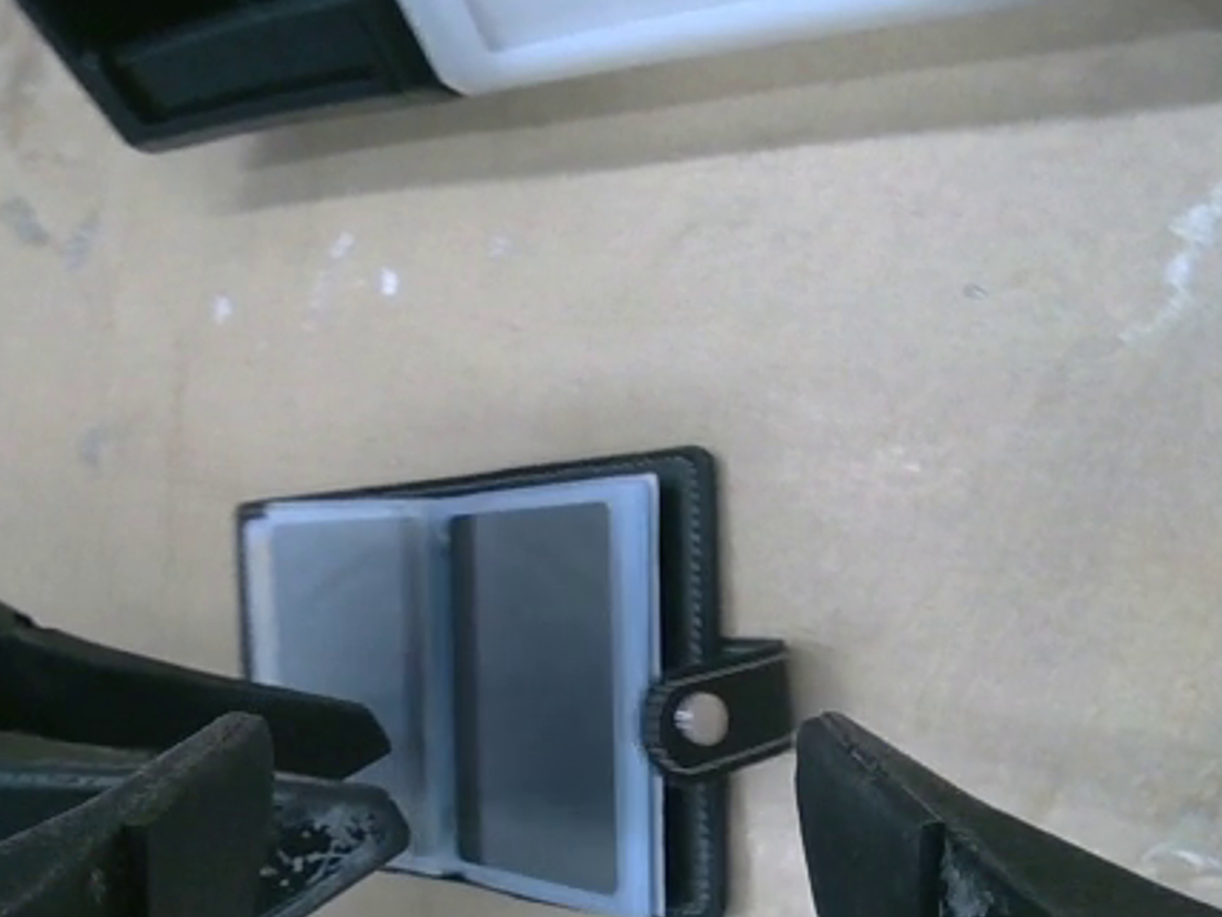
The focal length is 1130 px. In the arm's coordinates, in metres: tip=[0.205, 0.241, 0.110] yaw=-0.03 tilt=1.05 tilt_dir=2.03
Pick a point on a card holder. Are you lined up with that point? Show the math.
Card holder: at (715, 718)
Spot straight below the gripper: (844, 692)
Gap right in the image ≈ -0.015 m
Gap up in the image ≈ -0.004 m
Image right, in the arm's axes = (cos(yaw), sin(yaw)) = (cos(-0.03), sin(-0.03)) = (1.000, -0.030)
Image up, in the arm's axes = (-sin(yaw), cos(yaw)) = (0.030, 1.000)
Move = gap right × image right + gap up × image up = -0.015 × (1.000, -0.030) + (-0.004) × (0.030, 1.000) = (-0.015, -0.004) m
Target = tip + move = (0.205, 0.241) + (-0.015, -0.004) = (0.190, 0.237) m
Distance to move = √((-0.015)² + (-0.004)²) = 0.016 m
Lined up (within 0.02 m)? 0.016 < 0.02, so yes
